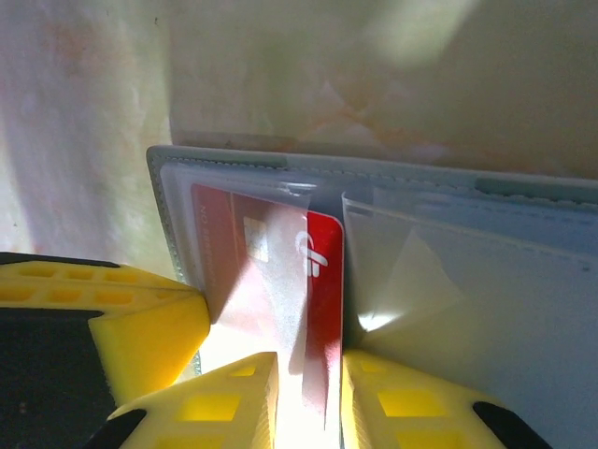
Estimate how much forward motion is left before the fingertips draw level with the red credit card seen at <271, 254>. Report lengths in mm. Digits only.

16

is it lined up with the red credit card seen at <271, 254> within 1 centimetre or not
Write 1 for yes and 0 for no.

0

